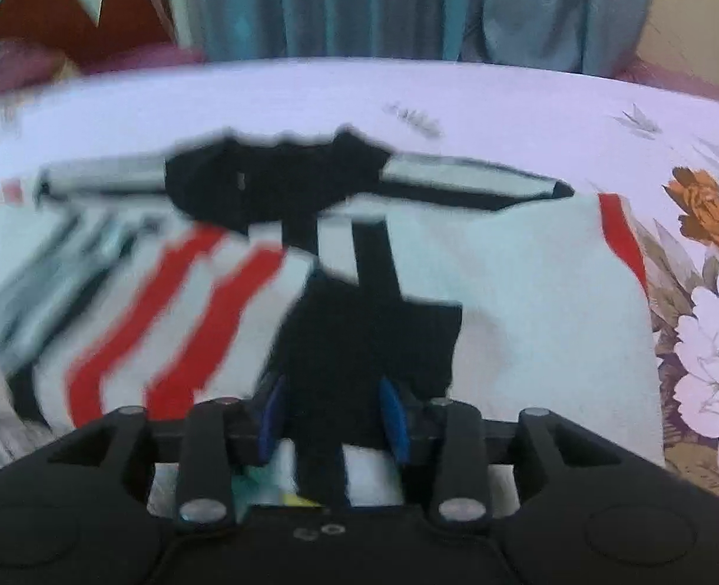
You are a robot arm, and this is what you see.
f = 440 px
Query: What's the camera's distance to the surface at [626, 155]?
Result: Approximately 29.0cm.
Query: How do the shirt at pixel [533, 306] and the surface at [324, 125] compare, which is closer to the camera?
Result: The shirt at pixel [533, 306].
Query: Hey, which is nearer the camera, the surface at [569, 209] or the surface at [600, 187]?
Result: The surface at [569, 209].
Query: What's the distance from my viewpoint to the surface at [464, 364]?
Result: Approximately 16.7cm.
Query: Camera distance of the surface at [186, 138]?
Result: Approximately 31.4cm.
Query: Given 40cm, is the surface at [32, 189] nearer the camera than that?
Result: Yes.
Query: what's the real distance the surface at [464, 364] to the shirt at pixel [533, 306]
Result: Approximately 4.6cm.
